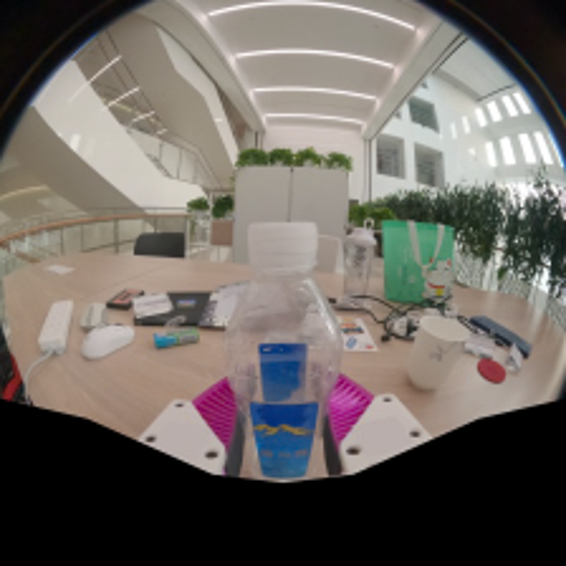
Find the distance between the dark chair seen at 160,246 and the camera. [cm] 143.2 cm
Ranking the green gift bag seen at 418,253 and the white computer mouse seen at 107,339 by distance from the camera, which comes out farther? The green gift bag
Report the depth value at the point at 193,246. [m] 3.510 m
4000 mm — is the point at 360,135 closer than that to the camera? Nope
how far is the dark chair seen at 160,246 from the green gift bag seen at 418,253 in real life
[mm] 1581 mm
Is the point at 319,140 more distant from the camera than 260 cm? Yep
